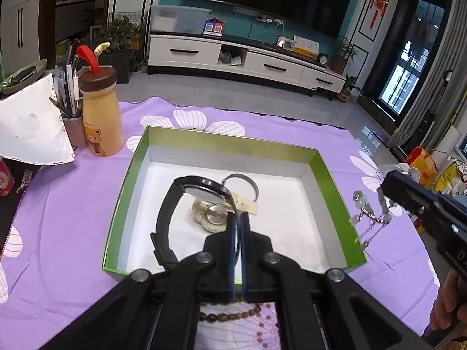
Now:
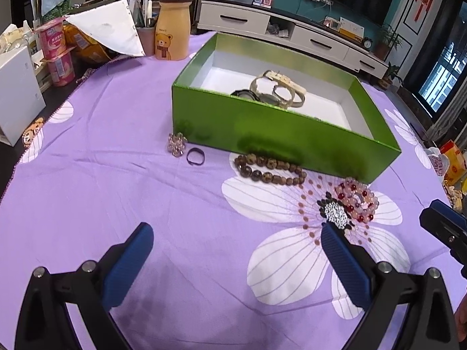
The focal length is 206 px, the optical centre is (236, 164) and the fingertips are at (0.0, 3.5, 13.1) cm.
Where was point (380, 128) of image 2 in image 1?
[346, 229]
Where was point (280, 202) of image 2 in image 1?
[238, 337]
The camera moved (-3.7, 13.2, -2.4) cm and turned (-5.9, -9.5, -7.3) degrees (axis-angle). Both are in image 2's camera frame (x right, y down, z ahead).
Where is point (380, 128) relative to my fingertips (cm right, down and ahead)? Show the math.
In image 1: (346, 229)
Lens distortion: too large to triangulate
Depth by eye ≈ 24.1 cm
Right of the camera ≈ 21.0 cm
Down from the camera ≈ -5.3 cm
Offset = (right, down, depth) - fingertips = (21.0, -5.3, 24.1) - (0.0, 3.5, 13.1) = (21.0, -8.8, 11.0) cm
Between the fingers? no
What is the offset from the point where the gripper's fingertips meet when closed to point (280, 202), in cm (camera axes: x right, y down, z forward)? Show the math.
In image 1: (238, 337)
Lens distortion: too large to triangulate
Depth by eye ≈ 20.8 cm
Right of the camera ≈ 4.6 cm
Down from the camera ≈ 3.9 cm
Offset = (right, down, depth) - fingertips = (4.6, 3.9, 20.8) - (0.0, 3.5, 13.1) = (4.6, 0.4, 7.7) cm
Between the fingers? no
